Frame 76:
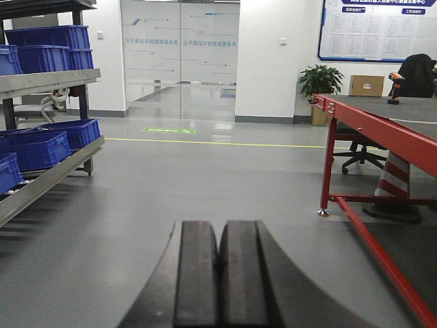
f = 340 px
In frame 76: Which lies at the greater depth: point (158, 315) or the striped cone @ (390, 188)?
The striped cone @ (390, 188) lies farther out.
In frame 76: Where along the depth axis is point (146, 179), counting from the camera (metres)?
Estimated at 2.87 metres.
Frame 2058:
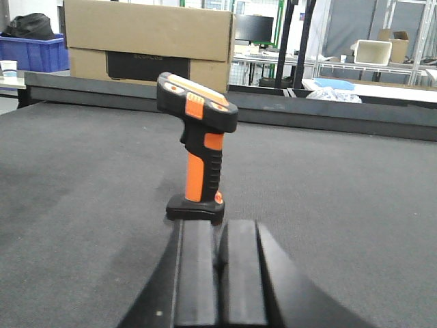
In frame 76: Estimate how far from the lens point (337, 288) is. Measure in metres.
Approximately 1.56 metres.
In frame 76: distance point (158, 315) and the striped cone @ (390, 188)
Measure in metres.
Best guess: 2.46 metres.
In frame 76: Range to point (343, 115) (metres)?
1.97 metres or so.
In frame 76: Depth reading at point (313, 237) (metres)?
2.00 metres, roughly.
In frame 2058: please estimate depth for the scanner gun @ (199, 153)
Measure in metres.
Estimated at 0.42 metres.
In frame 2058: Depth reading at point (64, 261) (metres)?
Point (64, 261) sits about 0.36 metres away.
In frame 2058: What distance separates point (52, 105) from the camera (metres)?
Somewhere near 1.01 metres.
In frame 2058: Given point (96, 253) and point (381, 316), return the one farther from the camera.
Point (96, 253) is deeper.
